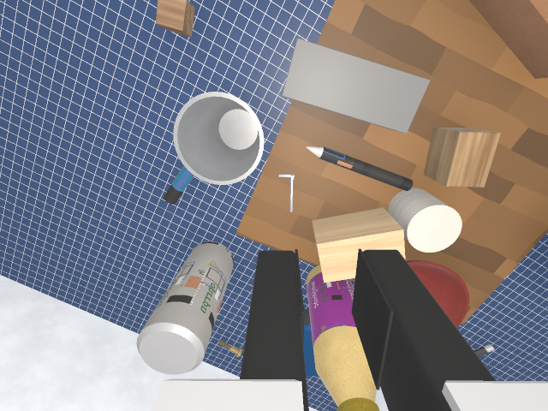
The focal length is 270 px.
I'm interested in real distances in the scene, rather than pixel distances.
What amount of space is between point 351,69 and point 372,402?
0.251 m

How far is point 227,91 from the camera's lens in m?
0.262

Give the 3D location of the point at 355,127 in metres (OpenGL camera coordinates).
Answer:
(0.081, 0.078, -0.266)

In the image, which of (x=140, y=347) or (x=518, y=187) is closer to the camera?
(x=140, y=347)

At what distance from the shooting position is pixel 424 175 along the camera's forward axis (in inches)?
11.04

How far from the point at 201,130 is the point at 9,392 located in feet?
1.623

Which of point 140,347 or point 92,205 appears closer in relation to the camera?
point 140,347

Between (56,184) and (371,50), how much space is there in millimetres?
358

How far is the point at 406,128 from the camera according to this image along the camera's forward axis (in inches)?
9.27

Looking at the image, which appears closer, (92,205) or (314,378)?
(92,205)

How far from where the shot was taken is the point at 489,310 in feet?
1.115

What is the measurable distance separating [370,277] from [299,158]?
0.731ft

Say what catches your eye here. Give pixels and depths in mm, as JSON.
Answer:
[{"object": "marker", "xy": [362, 168], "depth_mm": 268}, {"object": "can", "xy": [187, 312], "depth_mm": 213}, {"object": "bottle", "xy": [339, 344], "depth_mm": 217}, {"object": "cup", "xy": [218, 138], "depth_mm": 268}, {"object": "block", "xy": [354, 86], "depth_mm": 225}, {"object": "cylinder", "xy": [425, 220], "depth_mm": 244}]

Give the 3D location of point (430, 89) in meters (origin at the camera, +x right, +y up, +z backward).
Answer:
(0.146, 0.108, -0.251)

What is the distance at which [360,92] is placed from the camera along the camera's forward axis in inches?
8.93

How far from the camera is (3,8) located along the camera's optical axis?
0.245 m

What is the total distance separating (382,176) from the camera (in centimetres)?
27.0

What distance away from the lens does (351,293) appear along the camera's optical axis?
280 mm
